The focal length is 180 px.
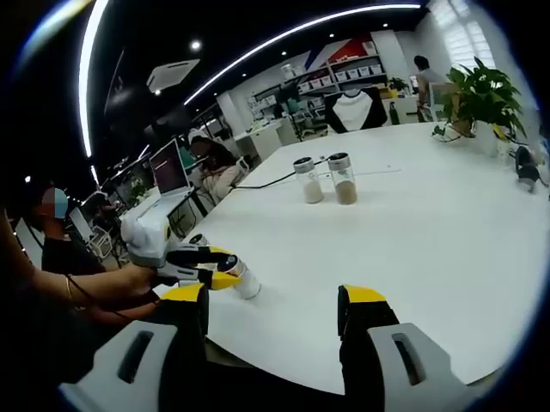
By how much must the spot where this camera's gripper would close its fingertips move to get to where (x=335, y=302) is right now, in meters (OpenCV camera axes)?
(0.087, 0.097, 0.114)

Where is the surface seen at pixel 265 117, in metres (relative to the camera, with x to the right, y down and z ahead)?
(-0.220, -2.834, 5.328)

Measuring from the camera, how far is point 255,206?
637mm

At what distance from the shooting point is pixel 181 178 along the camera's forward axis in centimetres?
73.9

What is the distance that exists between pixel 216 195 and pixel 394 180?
80.77 inches

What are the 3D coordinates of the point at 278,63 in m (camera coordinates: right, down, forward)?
(0.154, -4.212, 4.178)

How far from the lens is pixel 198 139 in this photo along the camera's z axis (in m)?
2.098

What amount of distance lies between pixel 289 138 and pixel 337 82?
2.117m

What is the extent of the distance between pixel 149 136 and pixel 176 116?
1.380 ft

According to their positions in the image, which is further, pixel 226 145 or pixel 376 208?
pixel 226 145

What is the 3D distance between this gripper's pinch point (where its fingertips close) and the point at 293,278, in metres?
0.209

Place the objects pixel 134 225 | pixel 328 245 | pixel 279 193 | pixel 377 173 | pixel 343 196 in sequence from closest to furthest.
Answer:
1. pixel 134 225
2. pixel 328 245
3. pixel 343 196
4. pixel 377 173
5. pixel 279 193

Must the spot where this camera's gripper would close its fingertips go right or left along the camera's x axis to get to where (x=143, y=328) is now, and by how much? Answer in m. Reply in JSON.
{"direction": "left", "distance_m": 0.066}

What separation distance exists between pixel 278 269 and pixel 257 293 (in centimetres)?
6.4

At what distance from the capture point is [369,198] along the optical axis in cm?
41.8

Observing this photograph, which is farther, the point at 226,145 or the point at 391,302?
the point at 226,145

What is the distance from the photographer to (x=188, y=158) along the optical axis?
1.853 m

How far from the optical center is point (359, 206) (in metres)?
0.410

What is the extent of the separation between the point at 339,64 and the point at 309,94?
1294mm

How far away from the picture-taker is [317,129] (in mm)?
4451

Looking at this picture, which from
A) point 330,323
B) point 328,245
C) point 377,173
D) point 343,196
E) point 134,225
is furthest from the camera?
point 377,173

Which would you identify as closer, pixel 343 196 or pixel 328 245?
pixel 328 245

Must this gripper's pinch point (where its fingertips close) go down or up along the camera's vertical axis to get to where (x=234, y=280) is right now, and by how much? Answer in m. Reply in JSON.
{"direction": "down", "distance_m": 0.064}

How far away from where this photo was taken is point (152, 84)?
2.128 metres

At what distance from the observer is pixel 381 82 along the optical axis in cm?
312.0

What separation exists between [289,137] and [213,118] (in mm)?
3127

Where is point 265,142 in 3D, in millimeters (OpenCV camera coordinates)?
(-157, -1275, 3542)
